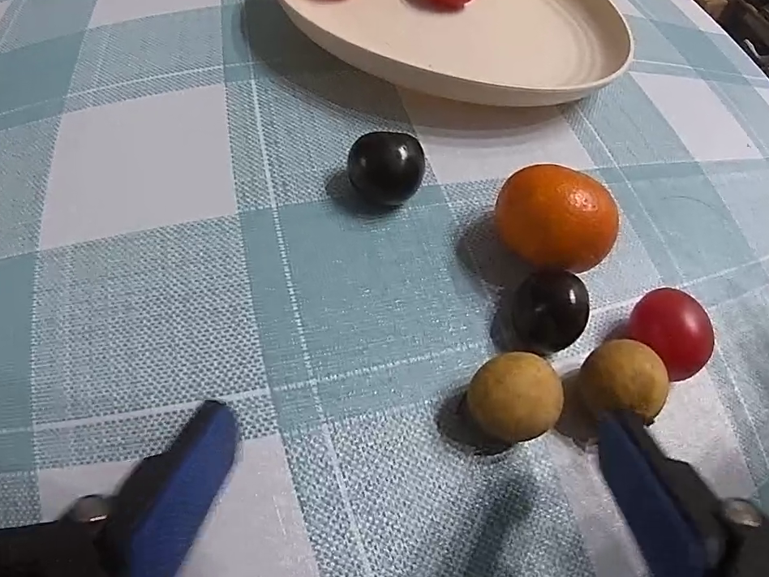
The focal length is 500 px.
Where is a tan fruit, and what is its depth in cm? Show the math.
Pixel: (517, 396)
Edges: (469, 412), (559, 382)
Span in the image = √((559 - 469)² + (412 - 382)²) = 95 px
True span ≈ 2.5 cm
Depth = focal length · true span / span in the image = 500 · 2.5 / 95 = 13.2 cm
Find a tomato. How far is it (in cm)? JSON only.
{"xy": [670, 322], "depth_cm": 14.4}
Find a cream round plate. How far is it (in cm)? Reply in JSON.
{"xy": [539, 36], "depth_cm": 25.4}
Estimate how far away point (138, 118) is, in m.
0.176
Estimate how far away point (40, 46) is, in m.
0.191
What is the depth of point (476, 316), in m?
0.159
